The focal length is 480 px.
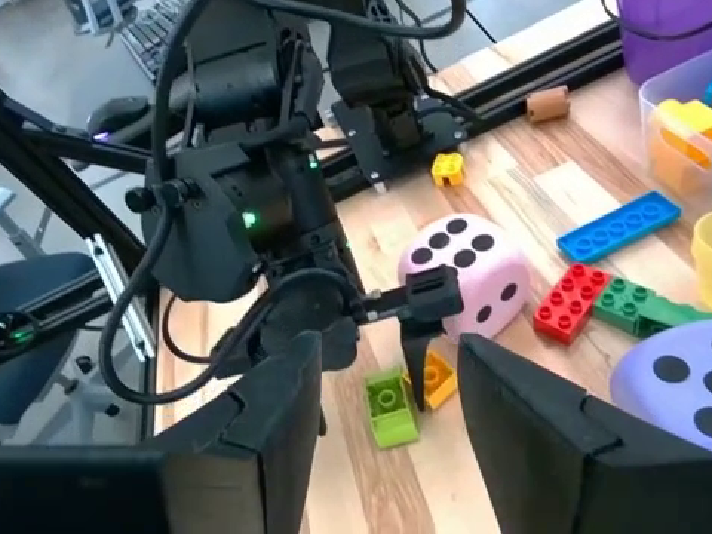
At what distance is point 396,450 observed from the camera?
37.3 centimetres

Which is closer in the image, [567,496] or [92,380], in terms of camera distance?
[567,496]

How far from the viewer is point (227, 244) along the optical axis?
0.246 meters

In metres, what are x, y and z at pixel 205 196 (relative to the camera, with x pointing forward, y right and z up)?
(0.246, -0.077, 0.036)

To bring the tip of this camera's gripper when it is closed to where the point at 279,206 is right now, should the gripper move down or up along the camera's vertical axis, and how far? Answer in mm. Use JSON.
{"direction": "up", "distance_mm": 53}

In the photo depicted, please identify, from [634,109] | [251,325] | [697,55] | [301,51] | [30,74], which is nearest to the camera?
[301,51]

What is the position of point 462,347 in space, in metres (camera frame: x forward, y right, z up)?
(0.102, 0.022, -0.017)

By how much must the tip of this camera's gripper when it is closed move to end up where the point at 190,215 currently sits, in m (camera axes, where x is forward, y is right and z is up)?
(0.139, -0.094, 0.046)

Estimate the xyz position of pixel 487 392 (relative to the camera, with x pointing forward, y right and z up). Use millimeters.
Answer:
(88, 24, -23)

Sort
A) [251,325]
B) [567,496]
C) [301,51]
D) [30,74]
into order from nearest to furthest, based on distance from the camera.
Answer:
1. [567,496]
2. [301,51]
3. [251,325]
4. [30,74]

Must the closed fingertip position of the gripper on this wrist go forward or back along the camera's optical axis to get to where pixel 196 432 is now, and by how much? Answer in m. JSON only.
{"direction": "back", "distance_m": 0.048}

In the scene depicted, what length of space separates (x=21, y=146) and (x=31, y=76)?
3603 mm

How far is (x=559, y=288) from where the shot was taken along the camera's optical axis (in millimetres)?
392

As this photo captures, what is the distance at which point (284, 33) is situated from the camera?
282mm

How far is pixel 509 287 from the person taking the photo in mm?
370

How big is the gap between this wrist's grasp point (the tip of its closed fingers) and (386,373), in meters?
0.294

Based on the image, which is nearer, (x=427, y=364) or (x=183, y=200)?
(x=183, y=200)

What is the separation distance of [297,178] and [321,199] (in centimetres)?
2.1

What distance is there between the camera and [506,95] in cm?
60.0

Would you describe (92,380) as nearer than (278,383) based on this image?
No

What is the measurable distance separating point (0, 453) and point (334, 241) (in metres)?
0.285

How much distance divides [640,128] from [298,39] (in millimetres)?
389

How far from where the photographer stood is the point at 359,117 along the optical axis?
0.647 m

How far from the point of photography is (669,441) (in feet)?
0.202

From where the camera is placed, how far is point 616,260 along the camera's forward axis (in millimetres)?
412

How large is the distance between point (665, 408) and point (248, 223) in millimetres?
242

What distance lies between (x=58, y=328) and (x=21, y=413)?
2.349ft
